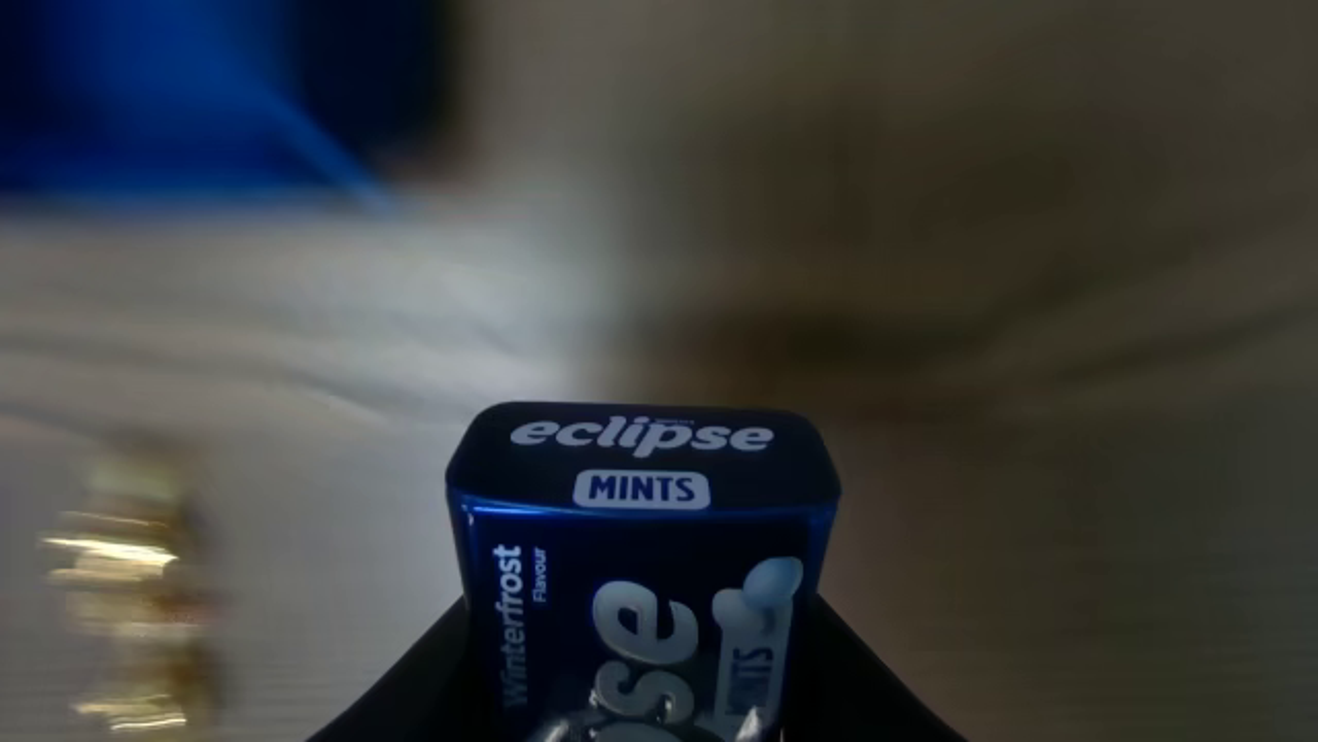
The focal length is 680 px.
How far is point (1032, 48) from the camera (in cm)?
16.2
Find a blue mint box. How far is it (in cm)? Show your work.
Position in the image: (643, 514)
Edges: (462, 571), (818, 571)
Span in the image = 818 - 462 = 356 px
Physical span ≈ 3.7 cm
Depth = focal length · physical span / span in the image = 680 · 3.7 / 356 = 7.1 cm
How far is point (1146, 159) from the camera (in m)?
0.167
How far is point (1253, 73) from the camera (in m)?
0.163
